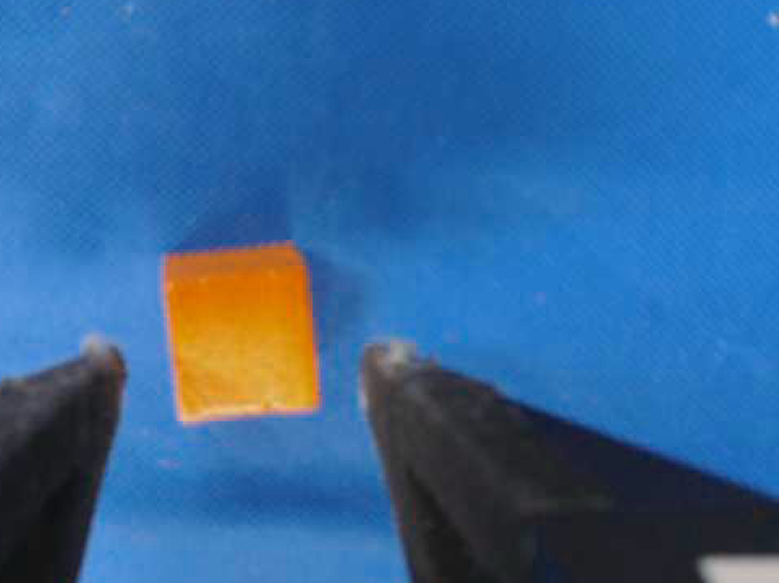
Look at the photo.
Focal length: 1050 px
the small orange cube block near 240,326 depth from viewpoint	180 mm.
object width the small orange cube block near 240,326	25 mm.
